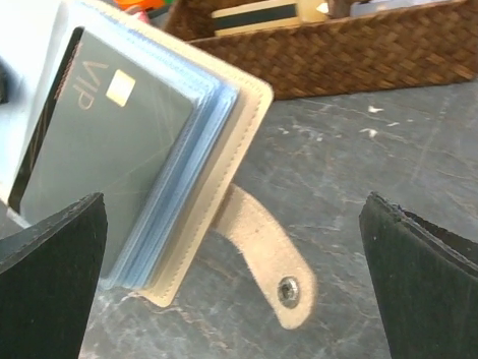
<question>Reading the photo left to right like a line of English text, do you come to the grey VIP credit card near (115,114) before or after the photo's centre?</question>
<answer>Before.</answer>
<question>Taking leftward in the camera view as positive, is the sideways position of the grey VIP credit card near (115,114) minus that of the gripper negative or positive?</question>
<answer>Positive.</answer>
